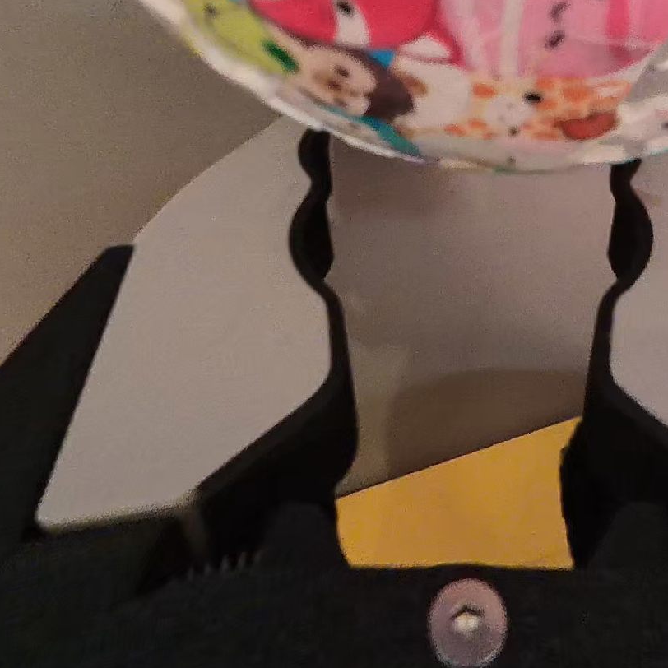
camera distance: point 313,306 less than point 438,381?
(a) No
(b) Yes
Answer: (b)
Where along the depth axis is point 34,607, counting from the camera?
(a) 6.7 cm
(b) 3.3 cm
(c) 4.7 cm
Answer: (a)
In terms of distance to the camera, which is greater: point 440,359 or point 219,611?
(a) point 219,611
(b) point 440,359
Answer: (b)
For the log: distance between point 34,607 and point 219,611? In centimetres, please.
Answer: 1.7 cm
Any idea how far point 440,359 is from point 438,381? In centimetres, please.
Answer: 0.9 cm
